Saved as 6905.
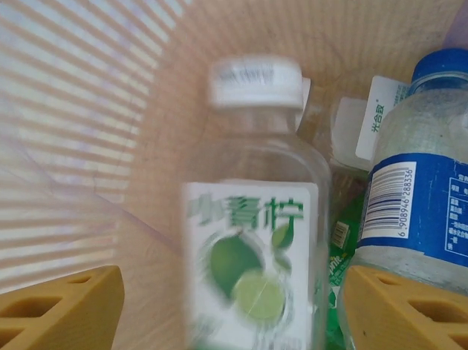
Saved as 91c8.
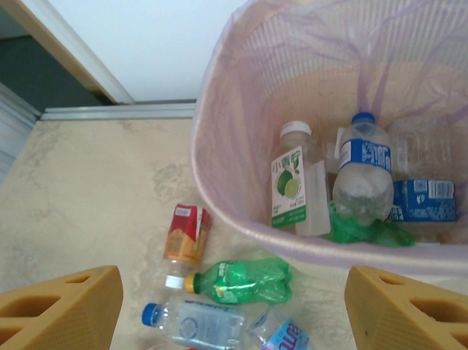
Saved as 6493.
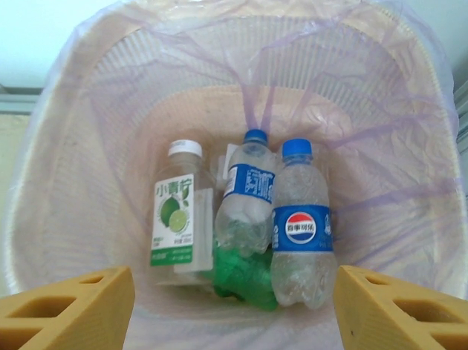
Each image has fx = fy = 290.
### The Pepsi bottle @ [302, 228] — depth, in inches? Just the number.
10.4

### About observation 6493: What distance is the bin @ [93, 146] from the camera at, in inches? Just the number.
8.9

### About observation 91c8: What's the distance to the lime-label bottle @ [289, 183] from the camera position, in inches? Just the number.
13.5

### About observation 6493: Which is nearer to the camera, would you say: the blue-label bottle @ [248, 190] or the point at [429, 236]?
point at [429, 236]

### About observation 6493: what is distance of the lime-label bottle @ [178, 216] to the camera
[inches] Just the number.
12.2

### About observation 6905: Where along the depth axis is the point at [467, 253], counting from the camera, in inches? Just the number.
4.1

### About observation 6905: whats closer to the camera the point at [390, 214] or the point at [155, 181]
point at [390, 214]

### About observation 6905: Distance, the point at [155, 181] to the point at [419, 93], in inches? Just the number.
5.3

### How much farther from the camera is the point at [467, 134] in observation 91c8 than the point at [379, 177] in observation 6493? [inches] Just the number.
2.7

